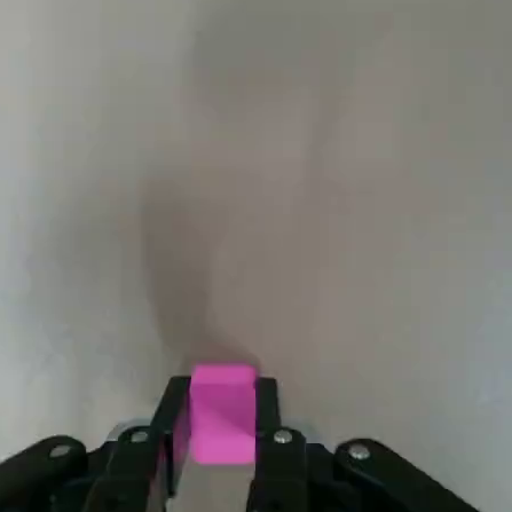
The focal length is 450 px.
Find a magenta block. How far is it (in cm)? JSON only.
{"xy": [221, 387], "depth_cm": 14.3}
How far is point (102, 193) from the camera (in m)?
0.148
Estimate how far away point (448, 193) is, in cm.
14.7
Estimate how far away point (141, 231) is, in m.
0.151
